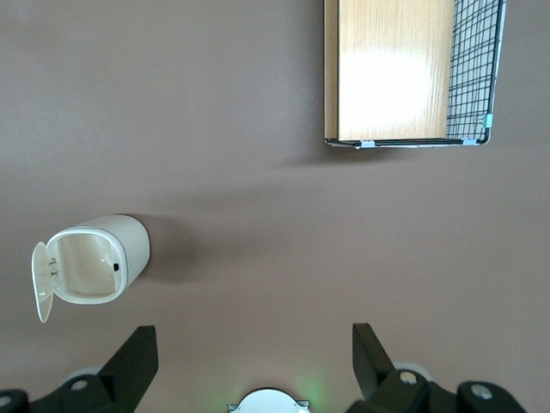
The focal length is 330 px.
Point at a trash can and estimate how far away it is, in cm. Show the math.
Pixel: (90, 261)
Edges: (77, 225), (102, 302)
Span in pixels = √((102 - 77)² + (302 - 225)²) = 81 px
Physical span ≈ 13.5 cm
Distance from the camera = focal length × physical span / span in pixels = 330 × 13.5 / 81 = 55.0 cm
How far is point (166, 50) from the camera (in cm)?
60.1
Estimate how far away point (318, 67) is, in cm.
60.7
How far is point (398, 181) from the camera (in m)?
0.650
